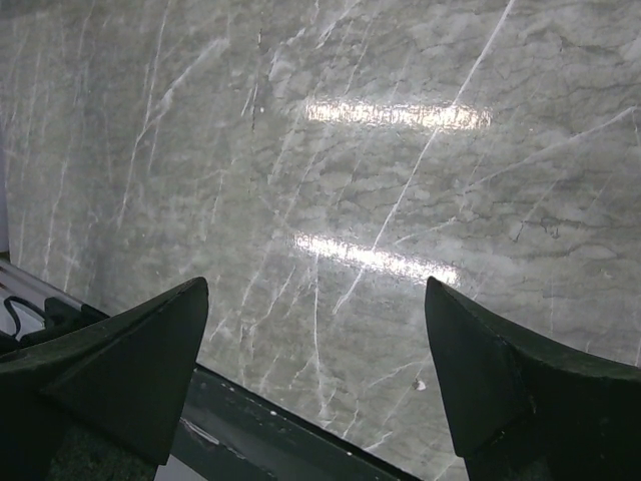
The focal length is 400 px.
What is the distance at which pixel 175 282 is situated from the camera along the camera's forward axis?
0.409 metres

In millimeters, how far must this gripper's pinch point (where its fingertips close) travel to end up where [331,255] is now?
155

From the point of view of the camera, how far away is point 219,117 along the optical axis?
34.7 centimetres

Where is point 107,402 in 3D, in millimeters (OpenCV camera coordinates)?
(-47, 35, 83)

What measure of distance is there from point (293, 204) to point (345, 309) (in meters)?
0.092

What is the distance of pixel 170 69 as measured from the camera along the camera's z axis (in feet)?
1.224

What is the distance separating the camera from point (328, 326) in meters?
0.314

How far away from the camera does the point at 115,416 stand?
86 millimetres

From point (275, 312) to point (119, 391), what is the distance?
0.255 metres

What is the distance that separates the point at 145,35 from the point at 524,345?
438mm

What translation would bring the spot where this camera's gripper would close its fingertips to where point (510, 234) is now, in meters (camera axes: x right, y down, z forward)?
(0.114, -0.021, 0.086)

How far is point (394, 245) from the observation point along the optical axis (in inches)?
10.84

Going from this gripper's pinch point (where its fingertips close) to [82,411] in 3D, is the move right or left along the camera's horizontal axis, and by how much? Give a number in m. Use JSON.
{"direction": "left", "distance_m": 0.042}

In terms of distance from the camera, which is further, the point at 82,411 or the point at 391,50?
the point at 391,50

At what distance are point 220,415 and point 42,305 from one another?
1.214 feet

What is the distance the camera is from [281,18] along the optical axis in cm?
30.1

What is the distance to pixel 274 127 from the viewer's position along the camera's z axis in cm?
31.7

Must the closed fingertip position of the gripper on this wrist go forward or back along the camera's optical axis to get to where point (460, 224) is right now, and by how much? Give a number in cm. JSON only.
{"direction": "forward", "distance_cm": 10.1}

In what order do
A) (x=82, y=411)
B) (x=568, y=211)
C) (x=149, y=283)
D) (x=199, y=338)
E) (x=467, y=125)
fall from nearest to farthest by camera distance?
(x=82, y=411), (x=199, y=338), (x=568, y=211), (x=467, y=125), (x=149, y=283)

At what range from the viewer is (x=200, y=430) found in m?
0.410

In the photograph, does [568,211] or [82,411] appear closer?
[82,411]

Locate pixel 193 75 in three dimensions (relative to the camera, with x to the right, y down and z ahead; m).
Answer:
(-0.123, -0.149, 0.358)

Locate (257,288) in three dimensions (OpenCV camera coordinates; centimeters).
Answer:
(-6.2, 4.4, 34.9)

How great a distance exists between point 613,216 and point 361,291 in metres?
0.162

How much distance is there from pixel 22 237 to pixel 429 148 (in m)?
0.637

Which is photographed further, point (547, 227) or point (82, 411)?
point (547, 227)

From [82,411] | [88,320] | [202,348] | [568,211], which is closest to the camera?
[82,411]
